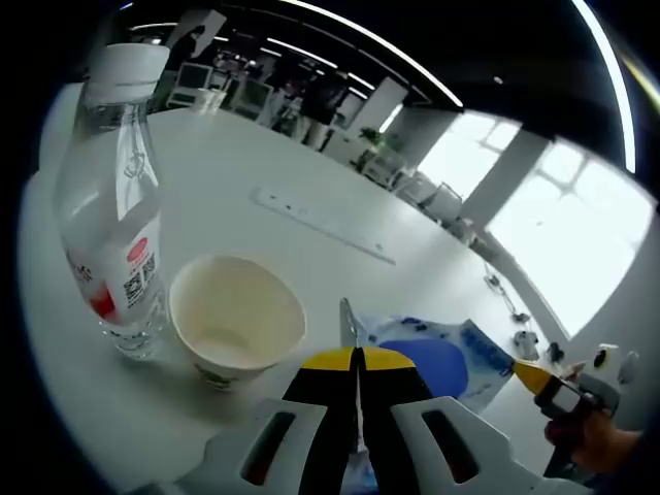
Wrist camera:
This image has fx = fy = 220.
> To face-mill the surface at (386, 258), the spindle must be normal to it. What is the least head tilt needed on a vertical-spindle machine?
approximately 0 deg
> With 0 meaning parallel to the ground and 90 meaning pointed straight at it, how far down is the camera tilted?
approximately 30 deg
